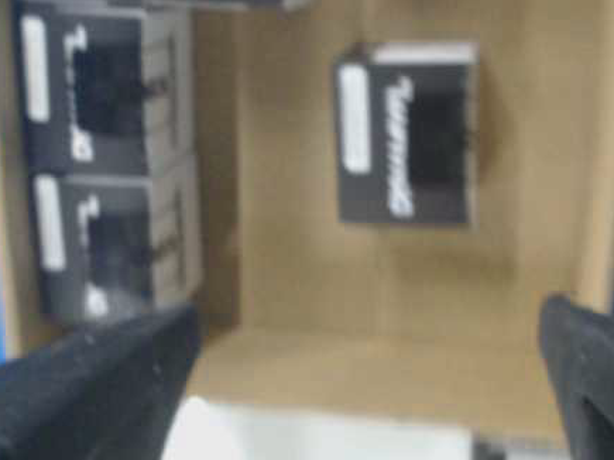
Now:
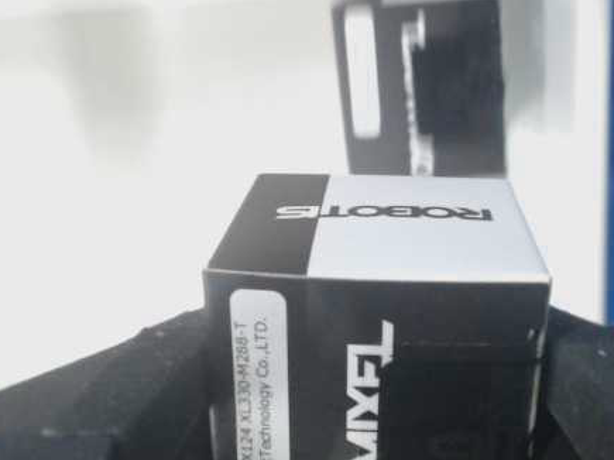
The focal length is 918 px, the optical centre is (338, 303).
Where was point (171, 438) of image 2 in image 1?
on the gripper
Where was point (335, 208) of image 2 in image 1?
out of view
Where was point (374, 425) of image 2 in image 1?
out of view
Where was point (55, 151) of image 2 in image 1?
out of view
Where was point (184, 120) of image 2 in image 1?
out of view
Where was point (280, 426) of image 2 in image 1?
out of view
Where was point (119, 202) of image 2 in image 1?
out of view
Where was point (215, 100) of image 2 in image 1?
out of view
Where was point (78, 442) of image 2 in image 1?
on the gripper
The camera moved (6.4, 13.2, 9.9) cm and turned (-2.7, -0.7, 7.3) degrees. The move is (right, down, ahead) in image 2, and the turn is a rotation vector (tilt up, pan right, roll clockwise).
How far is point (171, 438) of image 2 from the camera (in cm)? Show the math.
Match in image 1: it moves with the camera, so can't triangulate
Estimated depth ≈ 12.0 cm
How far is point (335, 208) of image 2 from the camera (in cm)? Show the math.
Match in image 1: out of view, so can't triangulate
Estimated depth ≈ 15.1 cm
